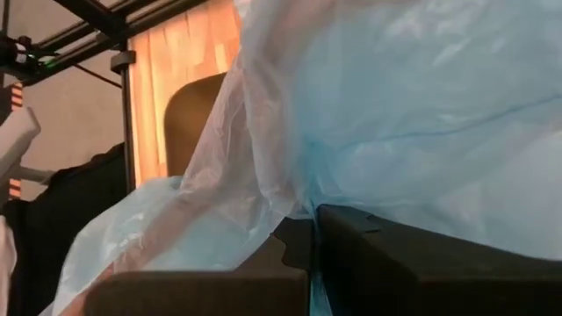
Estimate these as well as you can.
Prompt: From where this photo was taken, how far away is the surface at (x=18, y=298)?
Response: ~0.597 m.

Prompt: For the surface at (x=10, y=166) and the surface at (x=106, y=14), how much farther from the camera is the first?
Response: ~0.185 m.

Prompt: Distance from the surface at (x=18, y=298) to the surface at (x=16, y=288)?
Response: ~0.023 m.

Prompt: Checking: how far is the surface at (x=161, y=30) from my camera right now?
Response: ~0.530 m.

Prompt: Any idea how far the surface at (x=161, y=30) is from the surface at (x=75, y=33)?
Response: ~0.203 m.

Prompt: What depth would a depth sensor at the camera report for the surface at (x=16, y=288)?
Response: ~0.596 m.

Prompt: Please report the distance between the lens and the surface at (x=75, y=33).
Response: ~0.577 m.

